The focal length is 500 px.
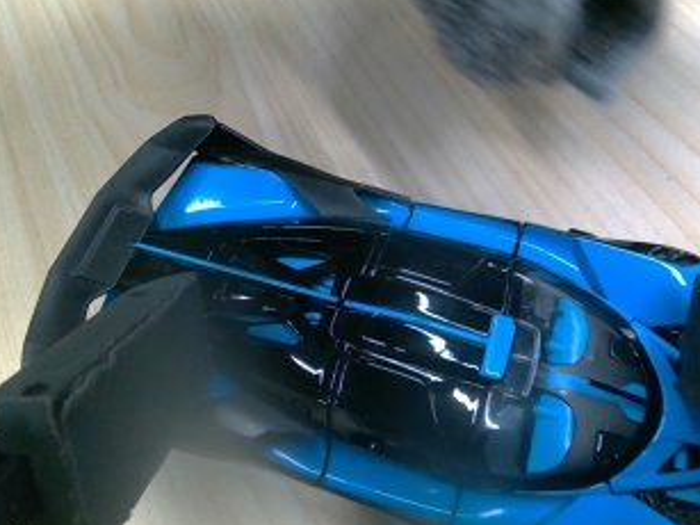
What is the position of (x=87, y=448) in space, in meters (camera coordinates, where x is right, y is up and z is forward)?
(-0.029, -0.021, 0.058)

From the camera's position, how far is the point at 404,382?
8.7 centimetres

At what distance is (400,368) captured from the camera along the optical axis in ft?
0.288

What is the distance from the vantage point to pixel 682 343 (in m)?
0.082

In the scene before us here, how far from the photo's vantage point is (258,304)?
0.320ft

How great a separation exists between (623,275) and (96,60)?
0.184 m

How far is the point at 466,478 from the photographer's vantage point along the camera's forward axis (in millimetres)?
86

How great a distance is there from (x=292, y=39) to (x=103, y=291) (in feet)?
0.367

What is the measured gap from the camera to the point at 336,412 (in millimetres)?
89

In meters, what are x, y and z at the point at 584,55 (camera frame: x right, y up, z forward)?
(0.076, 0.067, 0.154)

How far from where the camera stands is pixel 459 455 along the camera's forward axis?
0.085 m

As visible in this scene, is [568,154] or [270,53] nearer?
[568,154]

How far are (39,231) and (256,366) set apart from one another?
0.100 m

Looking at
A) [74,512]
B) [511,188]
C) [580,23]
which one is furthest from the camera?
[580,23]

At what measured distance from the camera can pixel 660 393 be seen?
0.086m

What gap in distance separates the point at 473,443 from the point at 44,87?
0.182 meters

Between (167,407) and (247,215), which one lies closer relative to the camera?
(167,407)

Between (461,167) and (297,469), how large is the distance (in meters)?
0.092

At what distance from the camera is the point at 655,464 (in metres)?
0.083

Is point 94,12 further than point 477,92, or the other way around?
point 94,12

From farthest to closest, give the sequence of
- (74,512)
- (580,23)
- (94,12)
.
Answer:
1. (94,12)
2. (580,23)
3. (74,512)

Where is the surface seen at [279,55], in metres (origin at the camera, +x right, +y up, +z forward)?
(-0.024, 0.071, 0.172)

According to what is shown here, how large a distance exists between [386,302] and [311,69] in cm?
10.5
